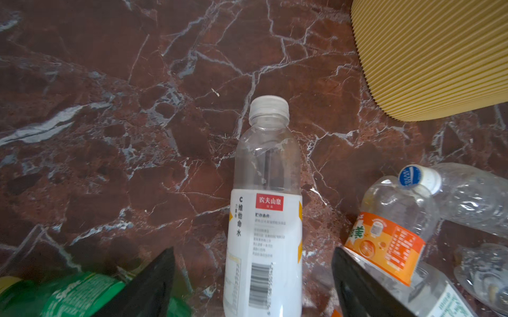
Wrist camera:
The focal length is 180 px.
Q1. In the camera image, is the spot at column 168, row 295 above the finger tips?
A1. No.

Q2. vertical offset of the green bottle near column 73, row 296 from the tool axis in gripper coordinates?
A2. Down by 2.4 in.

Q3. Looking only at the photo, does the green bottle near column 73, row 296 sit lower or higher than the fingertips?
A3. Lower.

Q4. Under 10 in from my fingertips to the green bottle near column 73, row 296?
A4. Yes.

